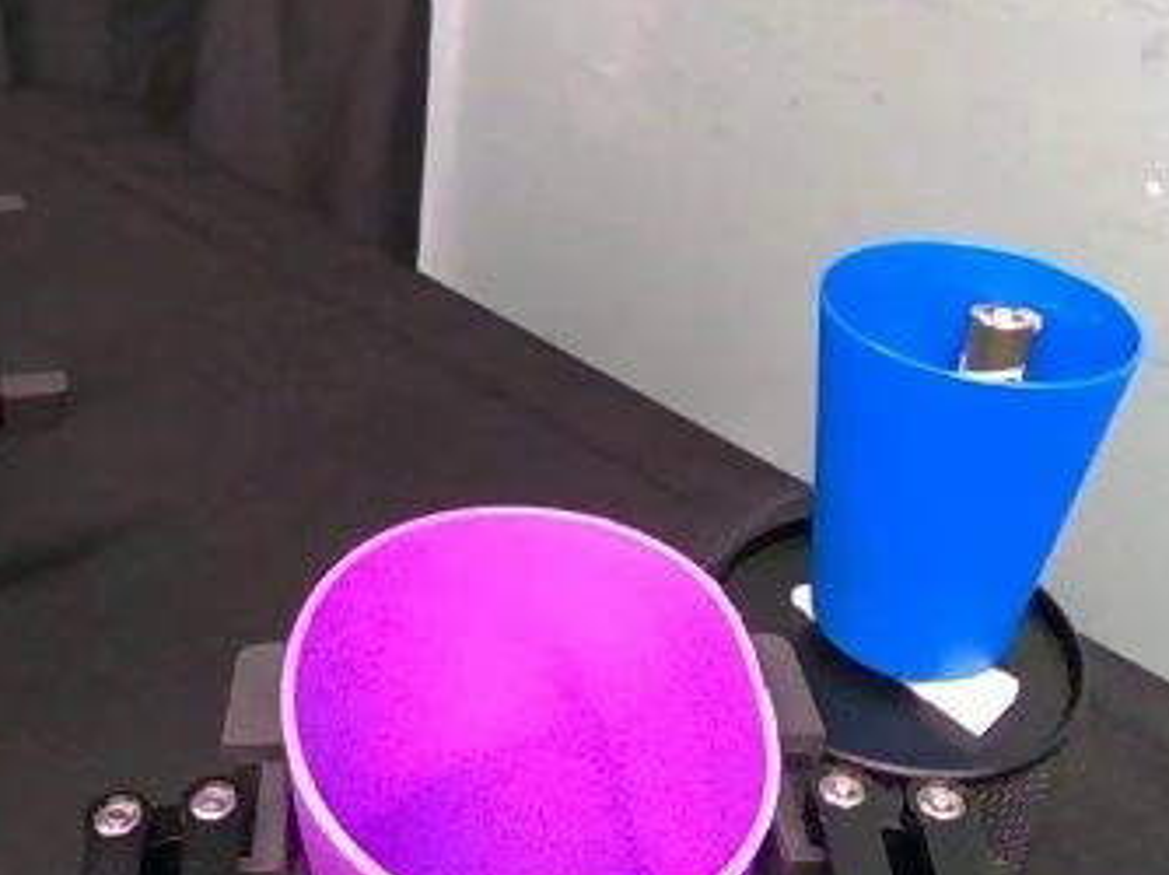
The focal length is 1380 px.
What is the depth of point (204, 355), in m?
0.609
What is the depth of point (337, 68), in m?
1.000
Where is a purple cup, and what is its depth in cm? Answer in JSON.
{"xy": [519, 750], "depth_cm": 16.8}
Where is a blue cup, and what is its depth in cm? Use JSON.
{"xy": [971, 495], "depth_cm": 26.8}
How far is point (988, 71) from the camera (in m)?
0.738
